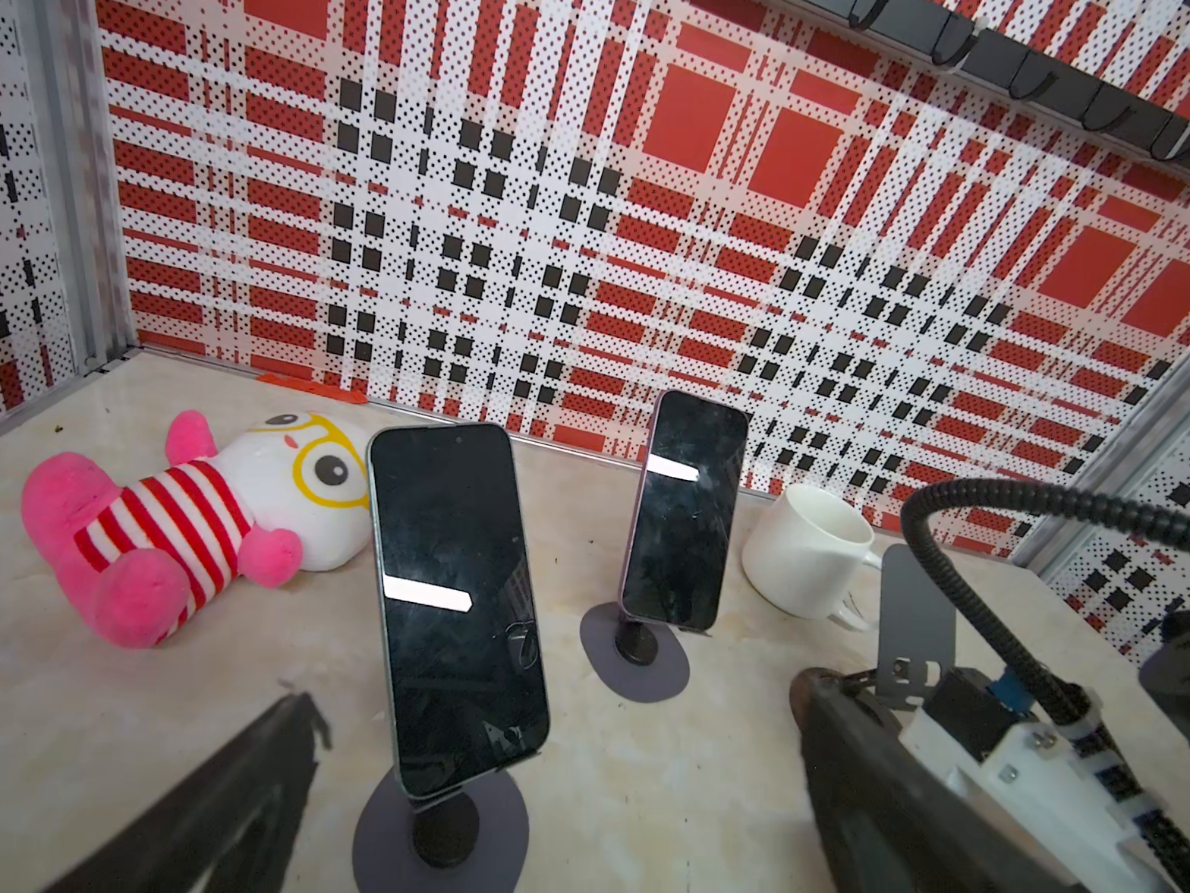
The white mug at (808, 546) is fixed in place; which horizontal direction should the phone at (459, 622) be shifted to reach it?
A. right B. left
A

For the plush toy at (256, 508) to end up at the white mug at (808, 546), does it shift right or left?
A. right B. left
A

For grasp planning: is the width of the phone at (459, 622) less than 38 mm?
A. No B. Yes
A

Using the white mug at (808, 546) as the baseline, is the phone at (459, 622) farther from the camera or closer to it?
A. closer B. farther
A

